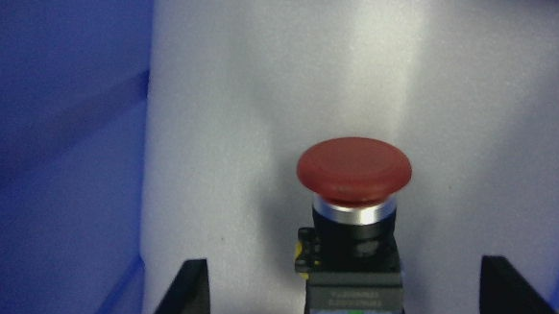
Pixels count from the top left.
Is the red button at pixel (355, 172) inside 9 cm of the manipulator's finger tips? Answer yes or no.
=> yes
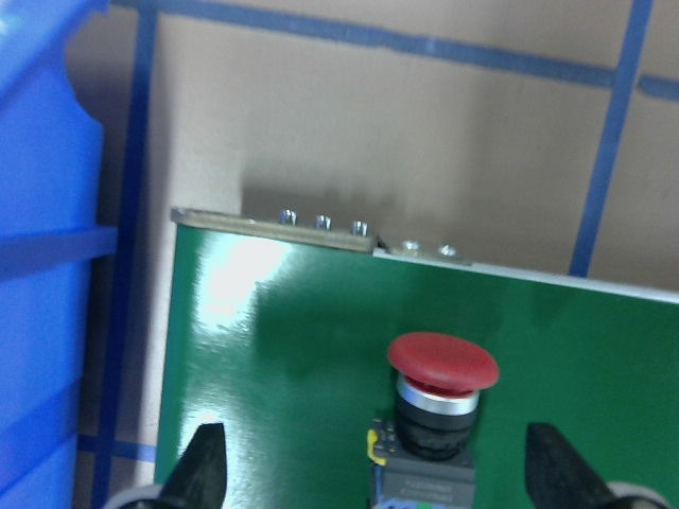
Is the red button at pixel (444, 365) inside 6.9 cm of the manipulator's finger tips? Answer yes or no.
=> yes
